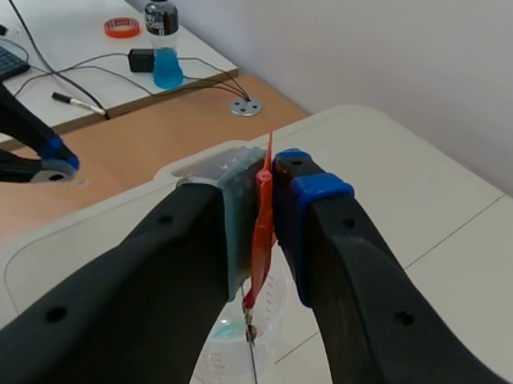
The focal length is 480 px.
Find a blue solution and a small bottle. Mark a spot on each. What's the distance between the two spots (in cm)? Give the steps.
Blue solution: pixel (167, 73), depth ~ 112.5 cm
Small bottle: pixel (161, 20), depth ~ 102.4 cm
Offset in the image plane ~ 10.0 cm
Depth offset = 112.5 - 102.4 = 10.1 cm
Distance = sqrt(offset in the image plane**2 + depth offset**2) = sqrt(10.0**2 + 10.1**2) = 14.2 cm
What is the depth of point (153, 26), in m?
1.034
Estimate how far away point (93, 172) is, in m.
0.901
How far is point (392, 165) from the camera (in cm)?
64.3
